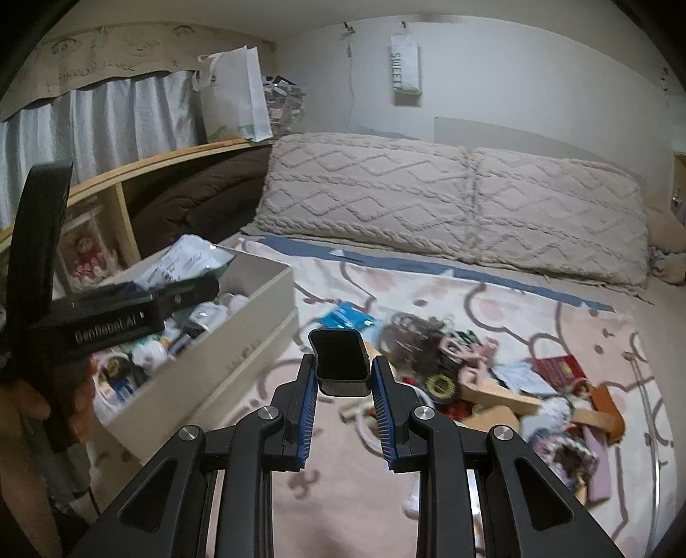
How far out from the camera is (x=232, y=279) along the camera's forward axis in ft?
1.440

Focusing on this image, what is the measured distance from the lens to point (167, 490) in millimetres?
42

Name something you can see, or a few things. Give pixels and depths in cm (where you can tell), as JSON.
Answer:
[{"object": "white bag", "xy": [234, 94], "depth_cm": 70.7}, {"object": "wooden shelf", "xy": [129, 172]}, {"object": "box", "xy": [253, 326], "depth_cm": 30.4}, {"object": "small black case", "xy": [341, 363], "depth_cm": 11.0}]

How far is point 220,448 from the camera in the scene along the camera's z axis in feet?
0.201

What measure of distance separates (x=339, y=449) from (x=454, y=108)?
49.56 inches

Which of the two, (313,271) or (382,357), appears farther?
(313,271)

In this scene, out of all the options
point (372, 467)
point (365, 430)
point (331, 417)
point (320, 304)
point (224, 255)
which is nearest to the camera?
point (224, 255)

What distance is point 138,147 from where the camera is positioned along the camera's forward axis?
26.45 inches

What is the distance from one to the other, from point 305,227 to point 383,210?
0.757 ft

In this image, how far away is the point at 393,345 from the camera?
31.8 centimetres

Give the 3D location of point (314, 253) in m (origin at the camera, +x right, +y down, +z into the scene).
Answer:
(-0.067, -0.059, 0.616)

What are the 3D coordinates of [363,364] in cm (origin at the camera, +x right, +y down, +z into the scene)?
(0.9, 3.6, 10.9)

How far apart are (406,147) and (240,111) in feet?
1.889

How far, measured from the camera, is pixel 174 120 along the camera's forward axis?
2.473 ft

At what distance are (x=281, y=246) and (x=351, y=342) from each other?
574 millimetres

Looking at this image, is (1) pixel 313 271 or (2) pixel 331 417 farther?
(1) pixel 313 271

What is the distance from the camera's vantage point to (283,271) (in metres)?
0.350

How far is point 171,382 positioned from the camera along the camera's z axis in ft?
0.640
